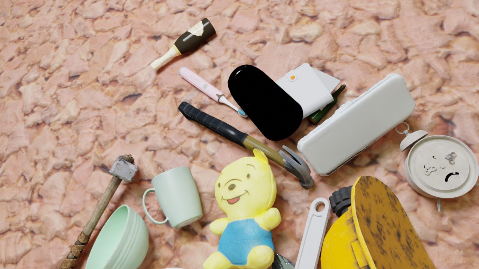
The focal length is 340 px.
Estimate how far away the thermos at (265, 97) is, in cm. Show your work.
Edge pixels: (232, 71), (294, 132)
True size across the line of sight ≈ 17.6 cm
Apparent size = sqrt((294 - 232)^2 + (132 - 71)^2) = 87 px
Depth = focal length * true size / apparent size = 340 * 17.6 / 87 = 68.8 cm
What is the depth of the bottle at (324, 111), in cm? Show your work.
Edge pixels: (308, 121), (345, 86)
True size across the line of sight ≈ 10.5 cm
Apparent size = sqrt((345 - 308)^2 + (121 - 86)^2) = 51 px
Depth = focal length * true size / apparent size = 340 * 10.5 / 51 = 70.0 cm
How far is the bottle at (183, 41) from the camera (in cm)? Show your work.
Edge pixels: (153, 69), (211, 24)
True size across the line of sight ≈ 18.6 cm
Apparent size = sqrt((211 - 153)^2 + (69 - 24)^2) = 73 px
Depth = focal length * true size / apparent size = 340 * 18.6 / 73 = 86.6 cm
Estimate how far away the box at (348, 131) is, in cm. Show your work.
Edge pixels: (306, 162), (407, 88)
True size across the line of sight ≈ 21.6 cm
Apparent size = sqrt((407 - 306)^2 + (162 - 88)^2) = 125 px
Depth = focal length * true size / apparent size = 340 * 21.6 / 125 = 58.8 cm
